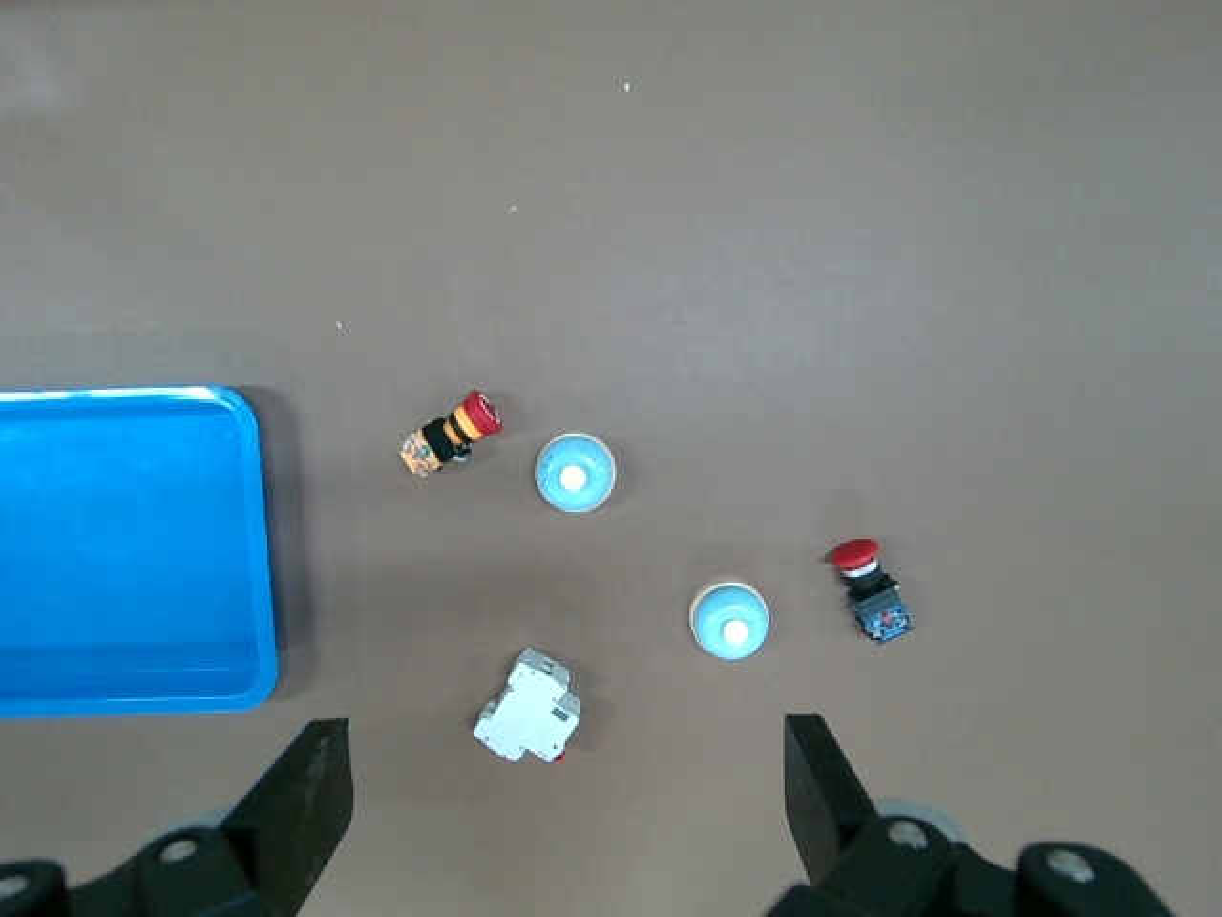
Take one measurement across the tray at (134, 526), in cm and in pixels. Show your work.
Physical size ≈ 26.1 cm
Edges: (130, 388), (139, 711)
Apparent size = √((139 - 130)² + (711 - 388)²) = 323 px
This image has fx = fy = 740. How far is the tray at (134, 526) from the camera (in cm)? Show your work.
Distance from the camera = focal length · physical size / apparent size = 740 · 26.1 / 323 = 59.8 cm
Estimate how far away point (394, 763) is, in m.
0.628
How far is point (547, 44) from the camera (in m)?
0.561
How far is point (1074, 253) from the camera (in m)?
0.570
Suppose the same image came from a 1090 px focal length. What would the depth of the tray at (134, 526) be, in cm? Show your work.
Distance from the camera = focal length · physical size / apparent size = 1090 · 26.1 / 323 = 88.1 cm
